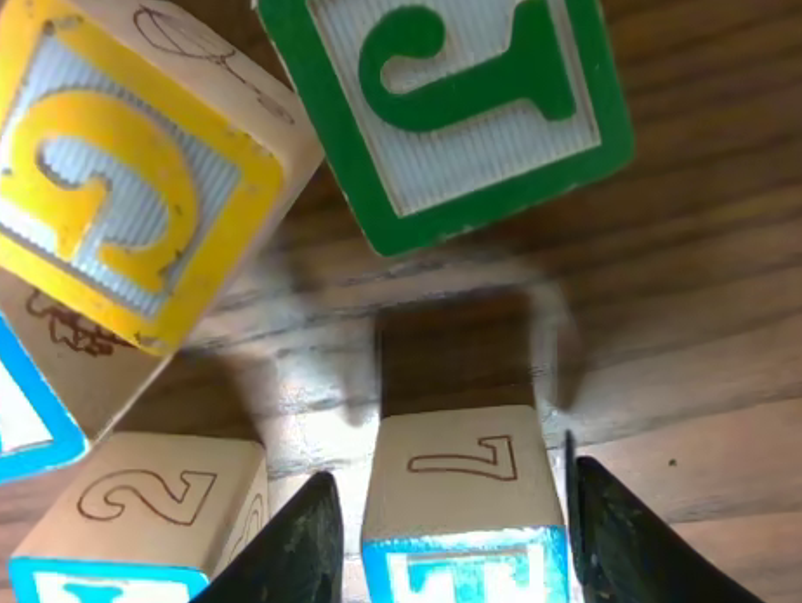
Q: With depth held fixed, what translation aligns the gripper with the green-letter block located at (459,86)? No need to be exact.
A: right: 0 cm / up: 7 cm
